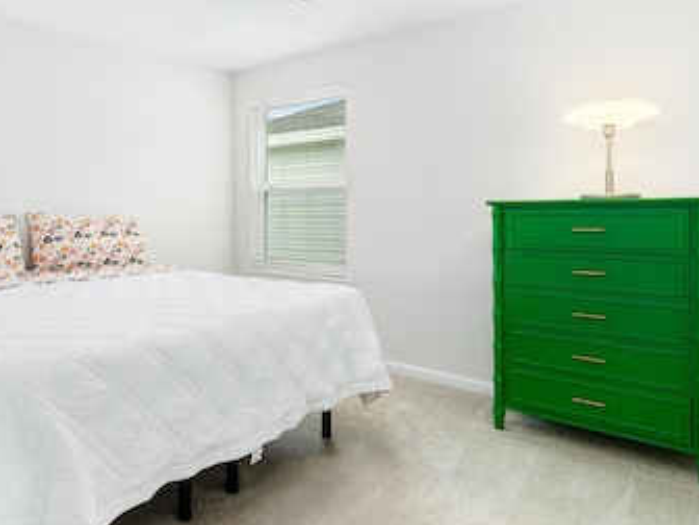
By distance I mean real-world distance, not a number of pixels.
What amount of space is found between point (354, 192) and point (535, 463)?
2.04 m

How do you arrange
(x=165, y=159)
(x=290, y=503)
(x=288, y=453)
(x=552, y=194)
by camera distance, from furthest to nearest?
(x=165, y=159) → (x=552, y=194) → (x=288, y=453) → (x=290, y=503)

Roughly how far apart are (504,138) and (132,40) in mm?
2538

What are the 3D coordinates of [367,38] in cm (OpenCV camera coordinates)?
(10, -159, 379)

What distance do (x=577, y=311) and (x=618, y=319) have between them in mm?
162

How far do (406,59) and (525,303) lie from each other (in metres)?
1.76

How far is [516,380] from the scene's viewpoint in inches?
119

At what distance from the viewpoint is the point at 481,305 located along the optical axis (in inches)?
140

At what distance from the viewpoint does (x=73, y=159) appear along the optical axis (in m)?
3.35

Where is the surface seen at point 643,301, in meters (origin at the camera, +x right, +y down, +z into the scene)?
(1.22, 0.14, 2.69)

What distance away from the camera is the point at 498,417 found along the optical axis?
10.1 ft

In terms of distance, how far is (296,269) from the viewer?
14.5 feet

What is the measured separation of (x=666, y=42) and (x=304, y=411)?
2497mm

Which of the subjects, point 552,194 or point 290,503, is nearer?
point 290,503

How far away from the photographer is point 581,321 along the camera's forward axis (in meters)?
2.85

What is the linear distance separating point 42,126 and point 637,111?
3.30m

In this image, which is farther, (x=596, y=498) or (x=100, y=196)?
(x=100, y=196)

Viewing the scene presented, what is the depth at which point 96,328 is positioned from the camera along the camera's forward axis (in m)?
1.77

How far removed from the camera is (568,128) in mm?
3202

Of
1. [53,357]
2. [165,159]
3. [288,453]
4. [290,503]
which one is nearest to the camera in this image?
[53,357]

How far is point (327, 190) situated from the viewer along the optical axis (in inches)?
166

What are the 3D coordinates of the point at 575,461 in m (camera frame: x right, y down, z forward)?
(0.95, 0.86, 2.77)
